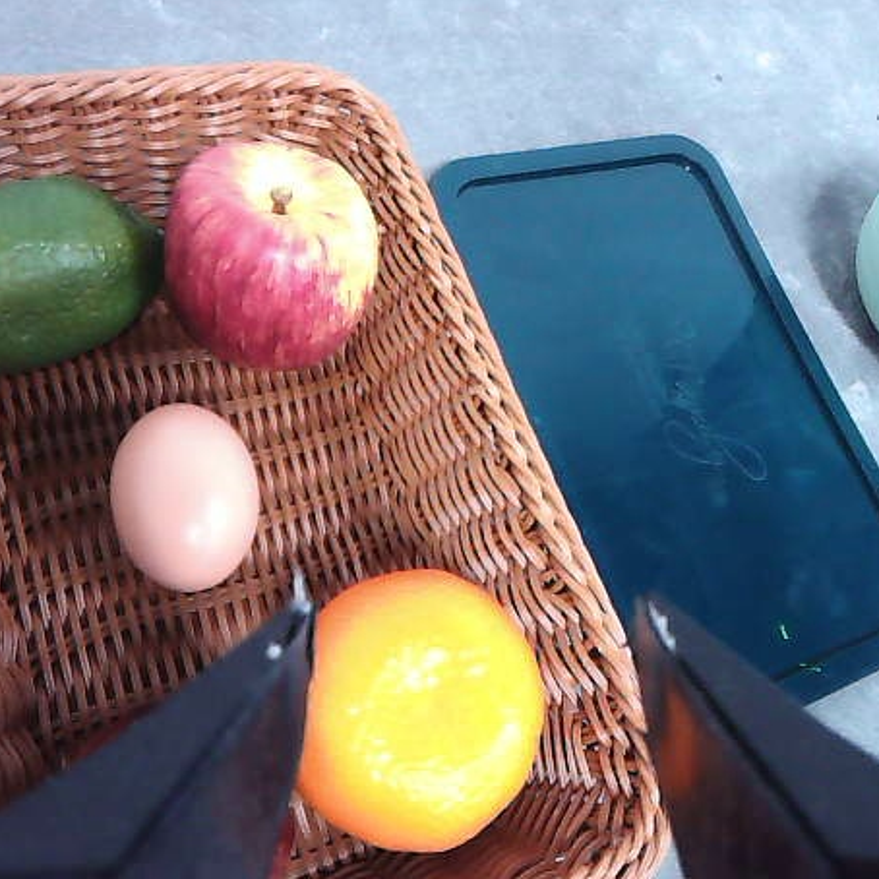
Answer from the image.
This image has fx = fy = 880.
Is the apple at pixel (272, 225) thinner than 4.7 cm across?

No.

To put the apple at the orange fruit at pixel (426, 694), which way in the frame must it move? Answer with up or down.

down

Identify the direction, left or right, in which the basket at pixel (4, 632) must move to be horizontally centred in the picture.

right

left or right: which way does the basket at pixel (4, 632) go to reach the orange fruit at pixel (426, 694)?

right

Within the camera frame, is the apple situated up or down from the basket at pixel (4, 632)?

up

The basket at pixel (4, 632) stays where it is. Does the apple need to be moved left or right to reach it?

left

